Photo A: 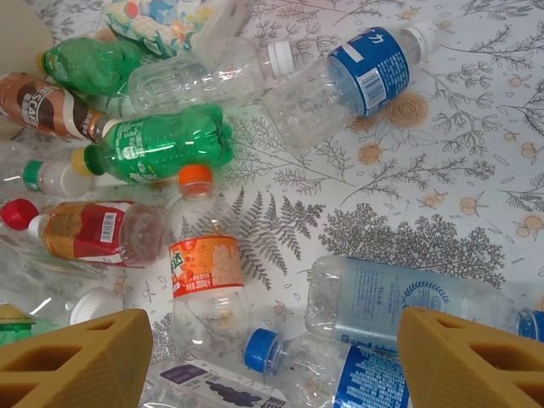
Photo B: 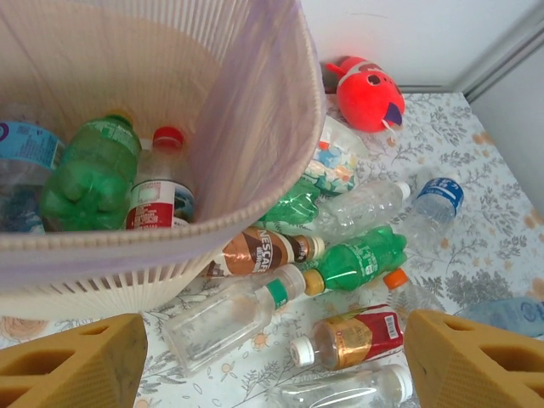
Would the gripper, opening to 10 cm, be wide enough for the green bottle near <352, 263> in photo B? yes
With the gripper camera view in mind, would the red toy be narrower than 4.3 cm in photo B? no
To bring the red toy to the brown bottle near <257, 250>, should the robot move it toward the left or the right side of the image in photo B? left
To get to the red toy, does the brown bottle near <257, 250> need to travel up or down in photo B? up
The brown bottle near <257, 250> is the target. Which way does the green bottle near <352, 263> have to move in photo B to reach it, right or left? left
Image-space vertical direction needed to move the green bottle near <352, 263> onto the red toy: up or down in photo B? up
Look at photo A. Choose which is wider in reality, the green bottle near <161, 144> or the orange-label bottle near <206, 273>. green bottle
